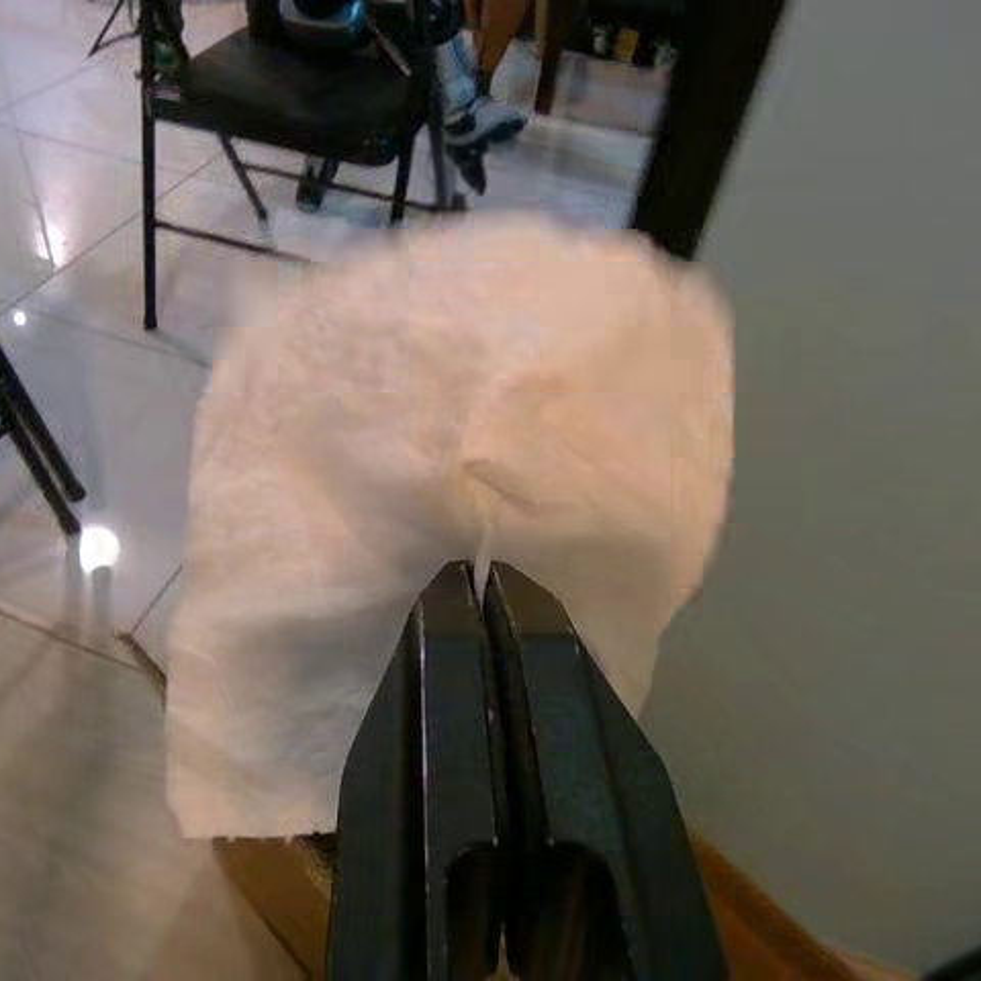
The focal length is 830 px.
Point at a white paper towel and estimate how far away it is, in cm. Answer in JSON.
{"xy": [483, 389], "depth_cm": 11.0}
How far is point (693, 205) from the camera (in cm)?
32.4
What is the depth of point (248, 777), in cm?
12.1
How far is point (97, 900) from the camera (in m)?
0.796
